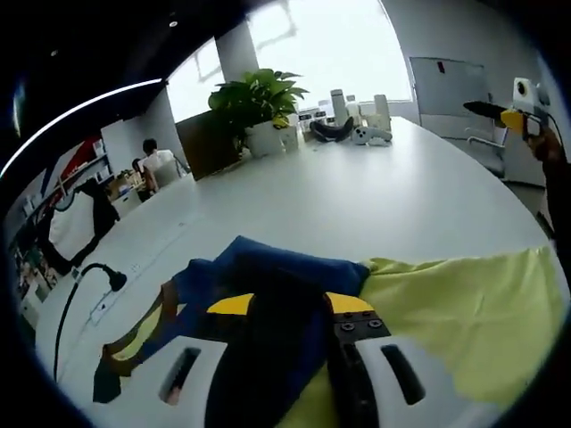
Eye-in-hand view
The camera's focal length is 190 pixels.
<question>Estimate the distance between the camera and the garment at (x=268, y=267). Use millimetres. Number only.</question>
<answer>158</answer>
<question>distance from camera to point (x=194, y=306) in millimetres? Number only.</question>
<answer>137</answer>
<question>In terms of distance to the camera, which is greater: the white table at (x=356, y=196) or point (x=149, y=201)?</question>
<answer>point (x=149, y=201)</answer>
